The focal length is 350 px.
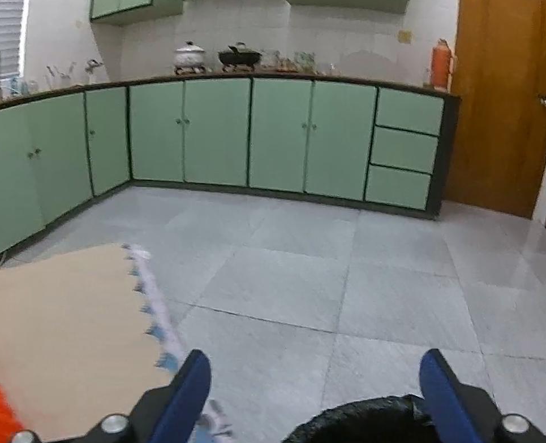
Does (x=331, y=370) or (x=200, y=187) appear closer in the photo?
(x=331, y=370)

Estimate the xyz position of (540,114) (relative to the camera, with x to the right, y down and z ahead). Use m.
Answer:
(1.947, -0.898, 1.958)

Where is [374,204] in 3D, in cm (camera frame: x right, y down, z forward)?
(60.7, -10.8, 204.3)

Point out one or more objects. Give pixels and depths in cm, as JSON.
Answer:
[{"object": "black bag", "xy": [292, 441], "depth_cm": 37.6}, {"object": "table", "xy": [60, 305], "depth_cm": 29.7}]

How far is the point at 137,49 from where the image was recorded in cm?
267.2

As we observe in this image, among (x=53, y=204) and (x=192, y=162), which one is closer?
(x=53, y=204)

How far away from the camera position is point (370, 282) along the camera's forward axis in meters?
1.314

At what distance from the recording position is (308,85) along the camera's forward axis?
1.897m

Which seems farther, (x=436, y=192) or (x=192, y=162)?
(x=192, y=162)

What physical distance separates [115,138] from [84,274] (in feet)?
7.134

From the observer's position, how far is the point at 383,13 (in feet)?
6.839

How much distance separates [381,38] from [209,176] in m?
1.542

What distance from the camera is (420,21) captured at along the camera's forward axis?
2.026 meters

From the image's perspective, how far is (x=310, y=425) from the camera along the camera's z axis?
15.68 inches

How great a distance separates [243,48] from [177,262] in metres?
1.523

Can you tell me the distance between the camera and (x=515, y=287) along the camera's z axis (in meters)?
1.273

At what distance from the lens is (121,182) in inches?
93.91

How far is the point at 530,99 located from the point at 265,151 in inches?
78.20
